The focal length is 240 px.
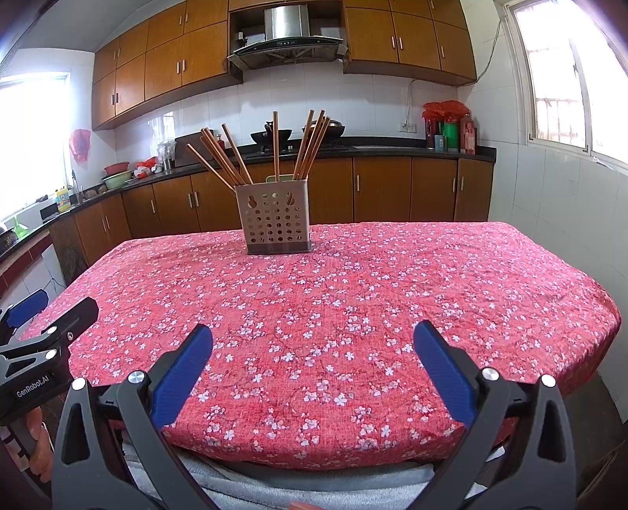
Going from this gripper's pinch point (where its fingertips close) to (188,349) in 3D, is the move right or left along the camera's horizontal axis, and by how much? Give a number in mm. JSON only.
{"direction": "left", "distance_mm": 54}

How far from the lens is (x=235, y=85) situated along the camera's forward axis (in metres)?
1.700

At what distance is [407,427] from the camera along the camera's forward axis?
0.515 feet

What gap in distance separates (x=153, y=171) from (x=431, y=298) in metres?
2.522

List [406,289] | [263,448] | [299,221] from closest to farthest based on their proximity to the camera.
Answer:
[263,448], [406,289], [299,221]

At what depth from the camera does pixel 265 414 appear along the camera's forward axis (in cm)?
17.9

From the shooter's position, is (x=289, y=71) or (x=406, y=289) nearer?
(x=406, y=289)

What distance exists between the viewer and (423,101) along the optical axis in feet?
5.693

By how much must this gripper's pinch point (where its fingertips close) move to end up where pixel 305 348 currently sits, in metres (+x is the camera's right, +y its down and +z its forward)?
(-0.010, 0.066, 0.124)

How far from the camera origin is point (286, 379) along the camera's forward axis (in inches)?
8.53

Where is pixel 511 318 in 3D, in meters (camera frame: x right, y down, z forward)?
(0.277, 0.089, 0.246)

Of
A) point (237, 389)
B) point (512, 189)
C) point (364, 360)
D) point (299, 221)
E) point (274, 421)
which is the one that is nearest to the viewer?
point (274, 421)

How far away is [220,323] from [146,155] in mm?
2578

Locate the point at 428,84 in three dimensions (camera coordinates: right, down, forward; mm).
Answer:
(1070, -1593, 1652)

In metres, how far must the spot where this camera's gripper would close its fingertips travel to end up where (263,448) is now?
0.133

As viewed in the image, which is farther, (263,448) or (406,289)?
(406,289)

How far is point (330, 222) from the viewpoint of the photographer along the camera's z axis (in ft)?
5.515

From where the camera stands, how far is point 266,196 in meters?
0.422

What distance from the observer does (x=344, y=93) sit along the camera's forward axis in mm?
1747

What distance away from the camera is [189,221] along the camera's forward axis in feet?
5.454

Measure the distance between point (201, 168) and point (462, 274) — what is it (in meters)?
1.677

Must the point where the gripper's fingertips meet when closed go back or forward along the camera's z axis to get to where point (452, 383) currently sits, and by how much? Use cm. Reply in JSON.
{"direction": "back", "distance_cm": 5.9}

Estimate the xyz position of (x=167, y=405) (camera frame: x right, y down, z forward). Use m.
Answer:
(-0.054, 0.055, 0.064)

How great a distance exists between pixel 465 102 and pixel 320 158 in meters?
1.578

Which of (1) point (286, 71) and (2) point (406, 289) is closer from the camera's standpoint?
(2) point (406, 289)

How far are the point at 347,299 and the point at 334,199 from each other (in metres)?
1.353

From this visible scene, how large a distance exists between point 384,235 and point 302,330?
33.1 cm
